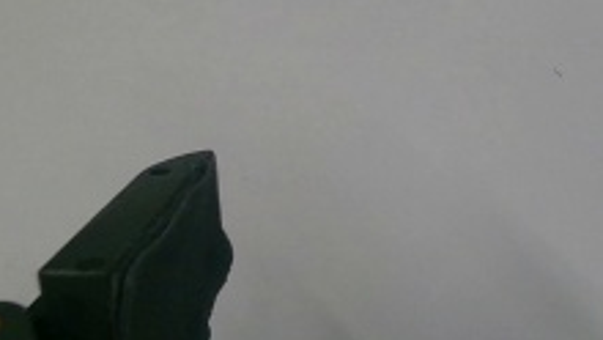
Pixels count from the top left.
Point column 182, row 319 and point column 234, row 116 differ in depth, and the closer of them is point column 182, row 319.
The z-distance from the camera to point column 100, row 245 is 2.8 in.
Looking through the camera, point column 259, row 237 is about 6.4 in away.
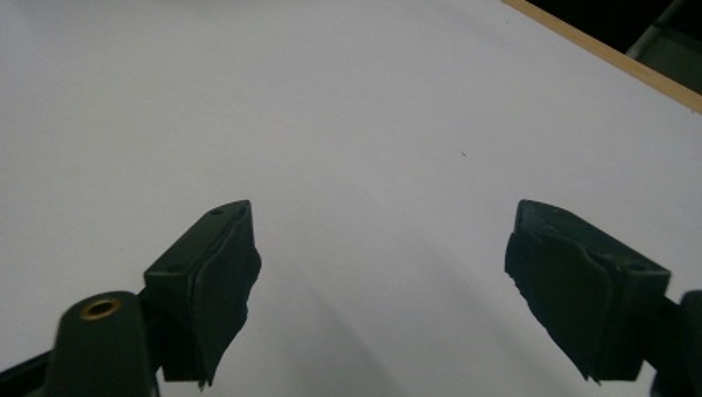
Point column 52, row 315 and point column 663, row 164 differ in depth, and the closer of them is point column 52, row 315.
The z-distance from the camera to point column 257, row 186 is 7.0 in.
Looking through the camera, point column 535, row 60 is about 12.3 in away.
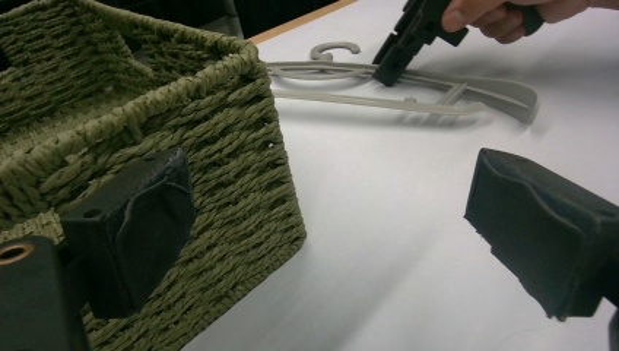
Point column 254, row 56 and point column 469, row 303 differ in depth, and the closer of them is point column 254, row 56.
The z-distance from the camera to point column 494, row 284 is 6.5 in.
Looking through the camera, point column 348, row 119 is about 11.9 in away.
